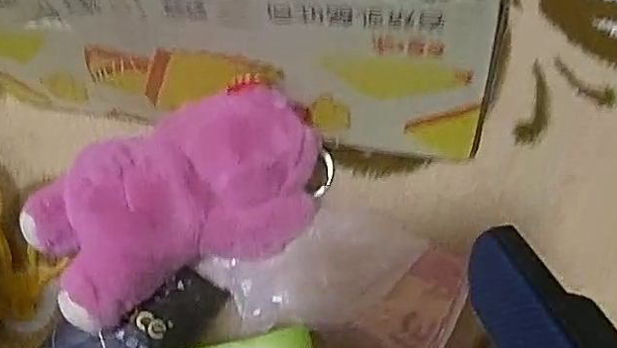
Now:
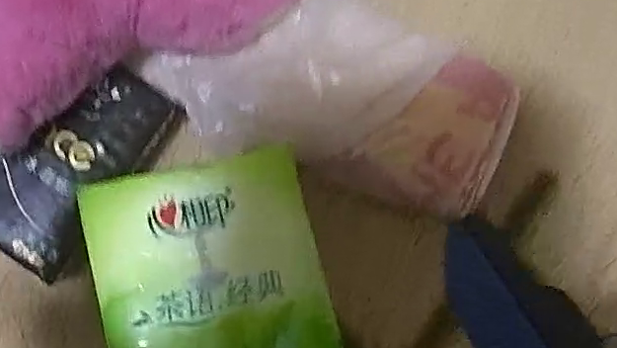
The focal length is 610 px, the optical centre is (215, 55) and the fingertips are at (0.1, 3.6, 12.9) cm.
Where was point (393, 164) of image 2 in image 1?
[378, 332]
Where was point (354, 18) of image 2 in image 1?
[352, 230]
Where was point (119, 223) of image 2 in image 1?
out of view
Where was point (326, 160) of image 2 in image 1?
[331, 330]
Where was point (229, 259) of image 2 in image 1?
out of view
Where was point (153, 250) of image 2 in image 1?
out of view
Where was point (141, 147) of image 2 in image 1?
[199, 321]
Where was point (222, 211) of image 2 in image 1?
out of view
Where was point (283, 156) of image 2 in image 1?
[302, 331]
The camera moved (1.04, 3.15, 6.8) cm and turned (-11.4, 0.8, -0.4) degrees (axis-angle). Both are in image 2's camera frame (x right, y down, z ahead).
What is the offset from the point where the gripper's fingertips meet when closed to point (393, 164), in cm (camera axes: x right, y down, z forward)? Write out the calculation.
Same point in image 1: (378, 332)
Lens distortion: too large to triangulate
Depth by eye ≈ 14.4 cm
Right of the camera ≈ 4.4 cm
Down from the camera ≈ 2.7 cm
Offset = (right, down, depth) - fingertips = (4.4, 2.7, 14.4) - (0.1, 3.6, 12.9) = (4.3, -0.9, 1.5) cm
Between the fingers? no
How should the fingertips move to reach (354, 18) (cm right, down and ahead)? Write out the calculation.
Same point in image 1: (352, 230)
Lens distortion: too large to triangulate
Depth by eye ≈ 16.2 cm
Right of the camera = (x - centre x) * depth / focal length = (354 - 215) * 16.2 / 610 = 3.7 cm
Down from the camera = (y - centre y) * depth / focal length = (18 - 55) * 16.2 / 610 = -1.0 cm
Offset = (right, down, depth) - fingertips = (3.7, -1.0, 16.2) - (0.1, 3.6, 12.9) = (3.6, -4.6, 3.3) cm
Between the fingers? no
